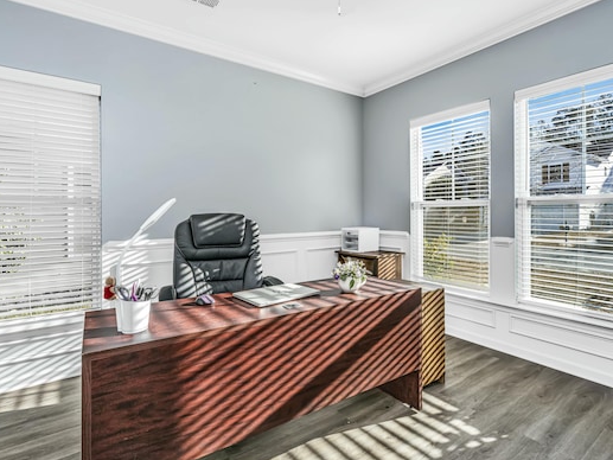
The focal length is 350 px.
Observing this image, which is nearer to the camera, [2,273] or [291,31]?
[2,273]

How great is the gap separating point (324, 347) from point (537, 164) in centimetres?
252

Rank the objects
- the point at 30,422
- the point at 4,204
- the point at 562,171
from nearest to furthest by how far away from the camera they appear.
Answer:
1. the point at 30,422
2. the point at 4,204
3. the point at 562,171

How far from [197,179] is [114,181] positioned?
2.33 feet

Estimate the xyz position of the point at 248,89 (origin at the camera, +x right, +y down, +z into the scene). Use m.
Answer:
(-0.60, -1.43, 3.57)

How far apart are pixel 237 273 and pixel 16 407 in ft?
5.45

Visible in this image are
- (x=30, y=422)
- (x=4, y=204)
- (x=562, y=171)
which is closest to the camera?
(x=30, y=422)

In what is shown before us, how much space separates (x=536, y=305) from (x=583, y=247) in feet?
1.94

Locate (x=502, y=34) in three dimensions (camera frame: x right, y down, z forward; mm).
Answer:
(1707, -1710, 3185)

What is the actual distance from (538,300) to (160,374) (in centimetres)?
309

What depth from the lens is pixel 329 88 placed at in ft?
13.9

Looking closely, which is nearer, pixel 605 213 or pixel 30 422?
pixel 30 422

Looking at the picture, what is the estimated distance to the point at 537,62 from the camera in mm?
3009

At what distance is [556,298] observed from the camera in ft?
9.84

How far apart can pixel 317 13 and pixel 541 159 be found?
221 cm

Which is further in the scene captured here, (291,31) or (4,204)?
(291,31)

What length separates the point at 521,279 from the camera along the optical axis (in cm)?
318

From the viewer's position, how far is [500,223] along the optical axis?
3.30 m

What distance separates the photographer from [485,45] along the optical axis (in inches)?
131

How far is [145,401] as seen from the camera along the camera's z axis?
1.33 m

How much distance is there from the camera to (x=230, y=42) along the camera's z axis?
3.28 metres

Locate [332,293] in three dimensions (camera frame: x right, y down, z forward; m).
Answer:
(0.15, 0.38, 2.13)

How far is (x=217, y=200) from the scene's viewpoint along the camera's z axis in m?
3.39
